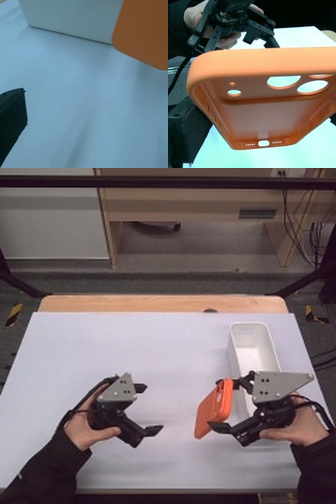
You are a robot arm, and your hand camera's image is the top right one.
What distance is the case at x=278, y=105 from the camera at? ~8.2 cm
Please report the distance between the lens and the spot at x=195, y=137. ~7.5 cm
How far back from the lens is the spot at x=168, y=72? ~145.8 cm
Is the spot at x=176, y=150 or is the spot at x=178, y=22 the farther one from the camera? The spot at x=178, y=22
How distant is the spot at x=217, y=15 from the case at x=278, y=105? ~18.7 cm
Camera-to-spot at x=183, y=132 range? ~6.6 cm
